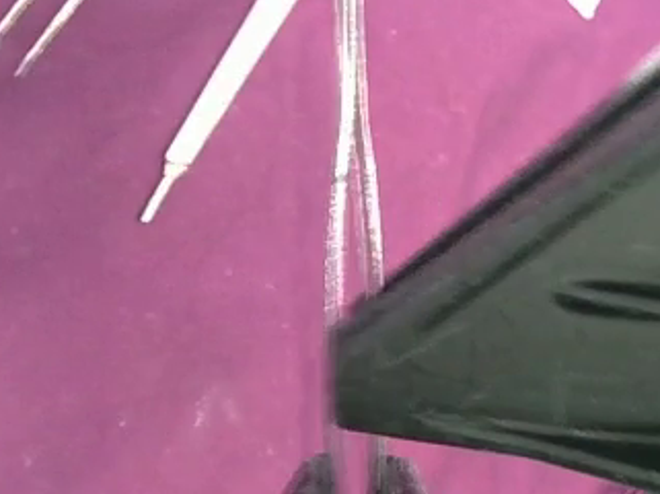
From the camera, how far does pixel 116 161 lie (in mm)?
254

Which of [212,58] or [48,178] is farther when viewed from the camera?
[212,58]

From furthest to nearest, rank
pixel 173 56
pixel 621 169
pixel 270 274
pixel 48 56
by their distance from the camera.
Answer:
pixel 270 274, pixel 173 56, pixel 48 56, pixel 621 169

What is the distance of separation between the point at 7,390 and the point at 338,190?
0.136 meters

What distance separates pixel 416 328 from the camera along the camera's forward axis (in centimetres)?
10.0

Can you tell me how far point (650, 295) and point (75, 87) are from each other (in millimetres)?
197

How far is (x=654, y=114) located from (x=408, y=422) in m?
0.049

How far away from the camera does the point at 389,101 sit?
1.062 ft

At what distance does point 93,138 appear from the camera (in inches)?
9.82

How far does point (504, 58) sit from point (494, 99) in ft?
0.066

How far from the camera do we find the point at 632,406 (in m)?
0.096

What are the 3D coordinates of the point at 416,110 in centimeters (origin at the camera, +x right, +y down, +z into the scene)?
(3.6, -5.5, 33.3)

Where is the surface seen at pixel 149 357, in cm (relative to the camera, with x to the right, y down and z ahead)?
(-5.8, 3.6, 26.3)

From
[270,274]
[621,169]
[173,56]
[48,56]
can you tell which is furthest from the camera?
[270,274]

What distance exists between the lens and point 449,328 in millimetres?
98

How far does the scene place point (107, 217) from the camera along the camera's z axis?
0.829 feet

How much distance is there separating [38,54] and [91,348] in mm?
86

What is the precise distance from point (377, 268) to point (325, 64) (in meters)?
0.080

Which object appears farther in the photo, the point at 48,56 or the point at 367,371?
the point at 48,56

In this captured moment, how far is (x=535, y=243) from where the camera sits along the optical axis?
92mm

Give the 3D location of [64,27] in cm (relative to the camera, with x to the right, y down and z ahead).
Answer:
(-7.5, -6.2, 24.4)

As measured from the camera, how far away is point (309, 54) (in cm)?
29.8
